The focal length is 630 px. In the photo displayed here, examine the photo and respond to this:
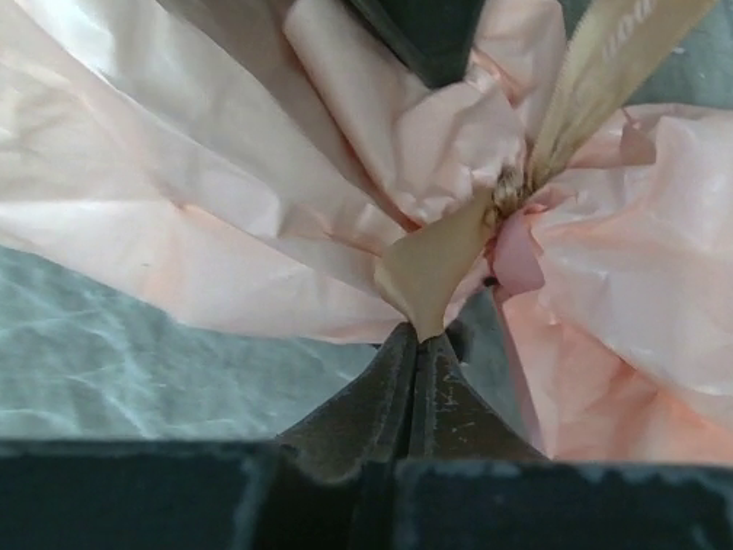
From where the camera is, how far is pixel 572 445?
0.629 feet

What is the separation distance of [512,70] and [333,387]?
12.4 cm

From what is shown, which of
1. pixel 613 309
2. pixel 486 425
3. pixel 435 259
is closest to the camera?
pixel 486 425

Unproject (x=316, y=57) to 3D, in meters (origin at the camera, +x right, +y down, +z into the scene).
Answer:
(-0.014, -0.061, 0.178)

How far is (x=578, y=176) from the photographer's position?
0.177 m

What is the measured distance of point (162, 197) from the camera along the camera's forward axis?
0.167 m

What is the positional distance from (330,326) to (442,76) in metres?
0.078

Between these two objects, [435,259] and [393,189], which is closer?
[435,259]

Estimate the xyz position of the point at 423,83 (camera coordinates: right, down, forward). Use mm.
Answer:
(17, -56, 184)

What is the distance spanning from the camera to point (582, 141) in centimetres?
17.6

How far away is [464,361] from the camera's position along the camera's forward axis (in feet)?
0.701

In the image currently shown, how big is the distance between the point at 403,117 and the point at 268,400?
0.116 m

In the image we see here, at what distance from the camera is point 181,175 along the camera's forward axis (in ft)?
0.535

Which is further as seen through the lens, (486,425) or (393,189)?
(393,189)

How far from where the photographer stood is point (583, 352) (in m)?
0.185

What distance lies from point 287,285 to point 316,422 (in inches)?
3.44

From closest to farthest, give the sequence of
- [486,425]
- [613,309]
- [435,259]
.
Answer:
[486,425] → [435,259] → [613,309]

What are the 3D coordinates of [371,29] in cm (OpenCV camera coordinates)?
(0.2, -7.1, 18.3)

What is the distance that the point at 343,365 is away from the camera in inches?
8.92

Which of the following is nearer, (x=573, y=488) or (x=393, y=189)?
(x=573, y=488)

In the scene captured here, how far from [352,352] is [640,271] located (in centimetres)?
10.3

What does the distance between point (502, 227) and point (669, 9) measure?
2.87 inches

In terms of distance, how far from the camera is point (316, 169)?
0.173 meters
